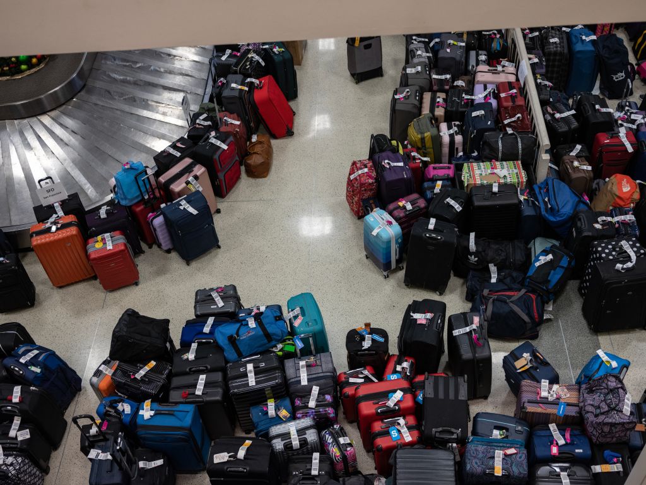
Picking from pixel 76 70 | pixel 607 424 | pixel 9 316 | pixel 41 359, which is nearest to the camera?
pixel 607 424

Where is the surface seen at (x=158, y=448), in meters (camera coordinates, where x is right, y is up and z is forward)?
(-1.33, -1.67, 5.65)

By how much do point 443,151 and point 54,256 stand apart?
4.28 m

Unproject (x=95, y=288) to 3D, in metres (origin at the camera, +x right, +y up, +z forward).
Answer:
(-2.41, -0.49, 7.40)

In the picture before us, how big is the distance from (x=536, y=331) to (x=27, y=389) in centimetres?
452

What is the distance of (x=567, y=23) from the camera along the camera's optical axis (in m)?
2.42

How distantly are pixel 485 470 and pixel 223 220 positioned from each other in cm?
416

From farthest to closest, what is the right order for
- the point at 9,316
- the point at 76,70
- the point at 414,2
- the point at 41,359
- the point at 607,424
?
the point at 76,70, the point at 9,316, the point at 41,359, the point at 607,424, the point at 414,2

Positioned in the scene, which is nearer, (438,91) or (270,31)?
(270,31)

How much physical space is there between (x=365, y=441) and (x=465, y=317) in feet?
4.43

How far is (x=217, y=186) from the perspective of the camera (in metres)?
8.09

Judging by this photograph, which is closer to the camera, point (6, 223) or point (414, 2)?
point (414, 2)

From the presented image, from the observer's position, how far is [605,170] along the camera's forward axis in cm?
747

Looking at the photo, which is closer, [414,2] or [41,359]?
[414,2]

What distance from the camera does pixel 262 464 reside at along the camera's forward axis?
17.1 ft

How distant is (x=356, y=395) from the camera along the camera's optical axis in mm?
5684

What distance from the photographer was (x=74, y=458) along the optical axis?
607 centimetres

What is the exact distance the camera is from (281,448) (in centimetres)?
556

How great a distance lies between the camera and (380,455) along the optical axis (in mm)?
5426

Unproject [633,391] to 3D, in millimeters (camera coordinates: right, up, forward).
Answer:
(2700, -1297, 6059)

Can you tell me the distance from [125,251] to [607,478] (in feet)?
15.7

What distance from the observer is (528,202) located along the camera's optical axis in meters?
6.86

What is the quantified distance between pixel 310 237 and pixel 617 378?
3.51m
